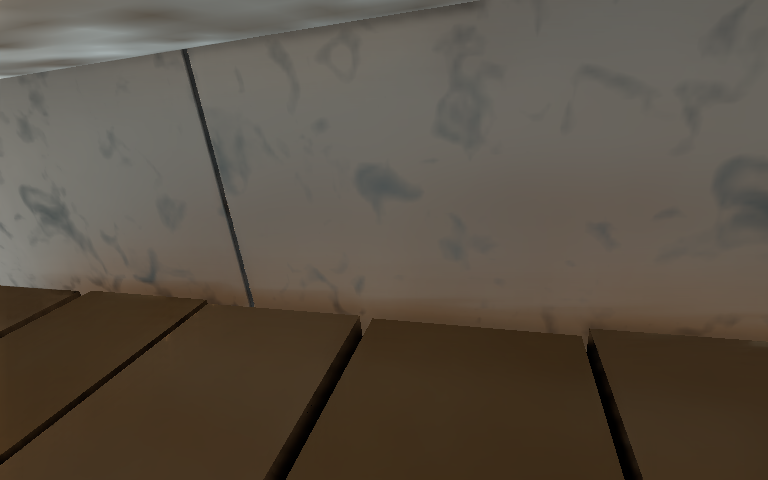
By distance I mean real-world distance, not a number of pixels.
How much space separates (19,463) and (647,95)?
0.30m

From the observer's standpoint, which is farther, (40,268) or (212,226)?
(40,268)

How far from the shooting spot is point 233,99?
8.99 inches

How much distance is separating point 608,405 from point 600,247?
8.4 cm

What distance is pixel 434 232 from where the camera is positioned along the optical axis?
0.23m

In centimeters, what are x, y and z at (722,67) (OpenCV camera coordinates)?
(14.5, -7.4, 16.1)

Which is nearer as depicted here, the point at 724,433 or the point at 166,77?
the point at 724,433

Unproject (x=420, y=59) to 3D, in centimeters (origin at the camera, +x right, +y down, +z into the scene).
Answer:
(1.9, -9.2, 19.2)

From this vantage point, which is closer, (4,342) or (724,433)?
(724,433)

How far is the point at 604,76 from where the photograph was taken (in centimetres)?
17.4

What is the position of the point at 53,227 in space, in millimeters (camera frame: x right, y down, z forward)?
(-280, -11, 319)

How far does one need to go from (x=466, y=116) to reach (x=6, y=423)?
0.26m

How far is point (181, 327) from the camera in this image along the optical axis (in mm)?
227

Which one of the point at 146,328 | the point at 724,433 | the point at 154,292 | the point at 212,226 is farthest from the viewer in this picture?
the point at 154,292

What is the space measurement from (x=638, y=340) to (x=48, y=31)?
0.27m

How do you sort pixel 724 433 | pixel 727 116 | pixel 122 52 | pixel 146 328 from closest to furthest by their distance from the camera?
pixel 724 433, pixel 727 116, pixel 122 52, pixel 146 328

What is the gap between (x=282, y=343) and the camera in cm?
20.2

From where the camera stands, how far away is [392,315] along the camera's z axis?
0.26 meters

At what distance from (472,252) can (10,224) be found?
39.9cm

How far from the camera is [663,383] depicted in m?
0.15

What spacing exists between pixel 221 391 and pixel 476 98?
18.8 cm

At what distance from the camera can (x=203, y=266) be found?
0.948 ft

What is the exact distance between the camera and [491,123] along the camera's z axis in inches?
7.65
